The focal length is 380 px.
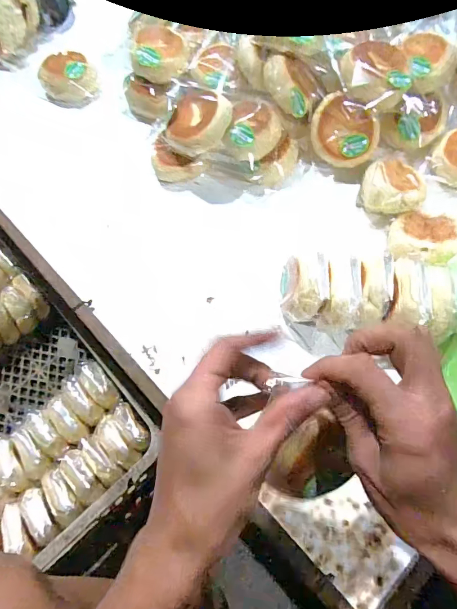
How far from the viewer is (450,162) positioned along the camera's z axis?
550mm

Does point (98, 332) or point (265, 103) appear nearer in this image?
point (98, 332)

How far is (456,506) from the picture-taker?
0.214m

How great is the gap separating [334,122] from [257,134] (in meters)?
0.113

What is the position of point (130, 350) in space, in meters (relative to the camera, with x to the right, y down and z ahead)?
(-0.124, 0.058, 0.476)

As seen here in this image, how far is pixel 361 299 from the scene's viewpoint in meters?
0.419

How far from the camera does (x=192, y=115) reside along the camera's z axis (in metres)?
0.513

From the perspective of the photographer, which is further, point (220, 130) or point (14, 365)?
point (14, 365)

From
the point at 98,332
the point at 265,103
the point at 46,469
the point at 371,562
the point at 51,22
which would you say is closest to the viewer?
the point at 371,562

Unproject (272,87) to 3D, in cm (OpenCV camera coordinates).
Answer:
(6.1, -30.1, 52.4)

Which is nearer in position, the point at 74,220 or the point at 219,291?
the point at 219,291

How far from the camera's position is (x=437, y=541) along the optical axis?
0.679ft

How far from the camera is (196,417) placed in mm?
201

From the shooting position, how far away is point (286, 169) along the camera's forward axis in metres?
0.557

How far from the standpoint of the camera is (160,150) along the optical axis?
546mm

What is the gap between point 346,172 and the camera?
21.86 inches

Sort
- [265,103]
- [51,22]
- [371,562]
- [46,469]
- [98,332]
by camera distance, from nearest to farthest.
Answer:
1. [371,562]
2. [98,332]
3. [265,103]
4. [46,469]
5. [51,22]

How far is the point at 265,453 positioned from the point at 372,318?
0.262m

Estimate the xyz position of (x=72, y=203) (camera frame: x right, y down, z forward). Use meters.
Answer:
(-0.257, -0.166, 0.621)

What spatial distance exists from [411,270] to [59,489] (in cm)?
58.4

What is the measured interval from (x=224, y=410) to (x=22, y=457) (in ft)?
1.754

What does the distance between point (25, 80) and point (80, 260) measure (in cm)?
41.5

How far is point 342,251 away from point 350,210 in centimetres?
13.8
